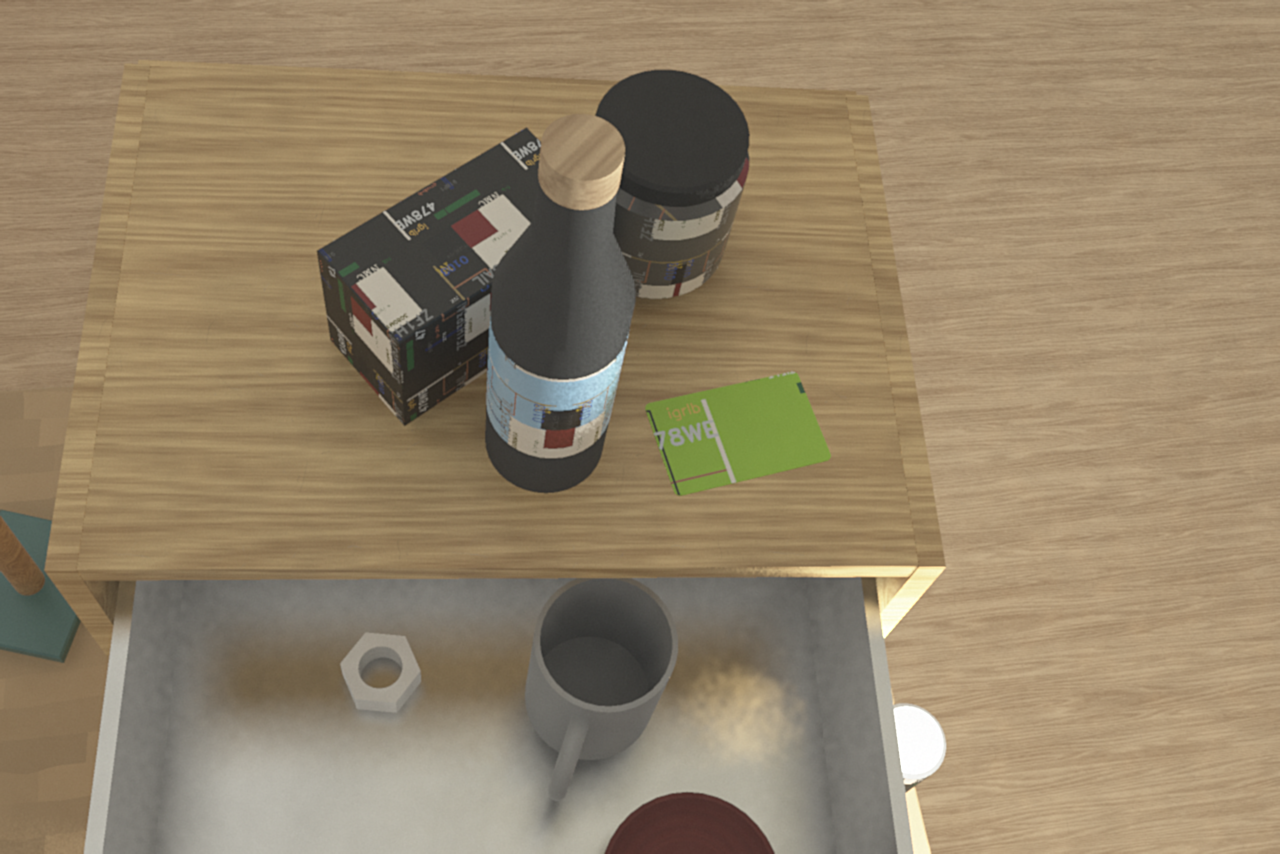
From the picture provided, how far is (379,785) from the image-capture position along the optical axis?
0.746 metres

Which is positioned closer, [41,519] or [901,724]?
[901,724]

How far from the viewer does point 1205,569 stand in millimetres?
2409

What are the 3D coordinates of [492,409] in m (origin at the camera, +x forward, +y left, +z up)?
(0.629, 0.068, 0.008)

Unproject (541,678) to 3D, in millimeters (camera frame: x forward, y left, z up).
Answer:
(692, 50, -128)

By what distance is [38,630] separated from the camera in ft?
4.025

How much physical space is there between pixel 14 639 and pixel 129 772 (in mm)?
644

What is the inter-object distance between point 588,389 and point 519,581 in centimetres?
25.5

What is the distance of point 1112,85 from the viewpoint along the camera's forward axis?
115.23 inches

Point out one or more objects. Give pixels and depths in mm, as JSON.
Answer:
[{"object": "mug", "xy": [599, 667], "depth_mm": 787}, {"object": "bottle", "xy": [560, 316], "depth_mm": 538}]

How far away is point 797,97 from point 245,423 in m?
0.376

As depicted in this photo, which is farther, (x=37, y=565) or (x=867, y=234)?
(x=37, y=565)

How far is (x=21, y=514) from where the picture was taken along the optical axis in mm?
1276

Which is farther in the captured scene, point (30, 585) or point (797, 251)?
point (30, 585)

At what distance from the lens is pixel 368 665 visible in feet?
2.544

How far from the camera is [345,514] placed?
0.654 meters

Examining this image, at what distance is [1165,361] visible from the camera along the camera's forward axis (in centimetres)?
260.7

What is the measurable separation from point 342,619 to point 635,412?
0.225 meters
